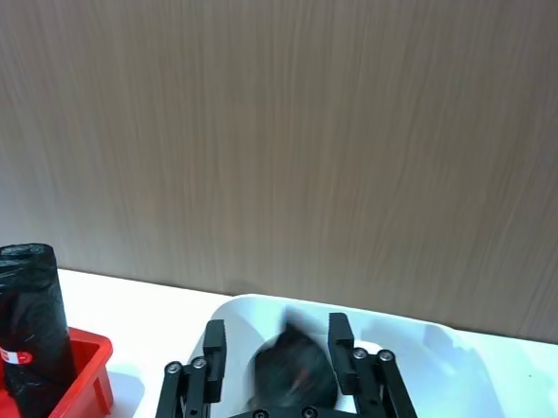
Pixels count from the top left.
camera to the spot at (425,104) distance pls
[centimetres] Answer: 32.9
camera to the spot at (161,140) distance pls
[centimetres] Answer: 39.2
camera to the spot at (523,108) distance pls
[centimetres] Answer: 31.6
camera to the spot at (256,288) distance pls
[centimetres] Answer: 46.5
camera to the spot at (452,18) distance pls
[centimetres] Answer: 29.6
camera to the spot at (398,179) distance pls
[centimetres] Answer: 36.4
